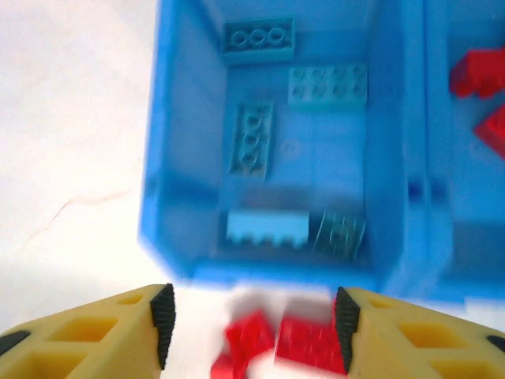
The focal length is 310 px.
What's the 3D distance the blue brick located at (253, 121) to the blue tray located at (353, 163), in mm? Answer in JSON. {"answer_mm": 95}
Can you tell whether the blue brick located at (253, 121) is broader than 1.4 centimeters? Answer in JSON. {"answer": true}
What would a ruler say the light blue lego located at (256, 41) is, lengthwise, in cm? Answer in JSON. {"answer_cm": 6}
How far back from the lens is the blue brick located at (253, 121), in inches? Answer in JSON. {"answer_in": 11}
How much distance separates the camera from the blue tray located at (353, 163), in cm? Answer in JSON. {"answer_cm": 26}
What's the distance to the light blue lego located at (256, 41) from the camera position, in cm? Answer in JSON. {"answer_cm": 27}
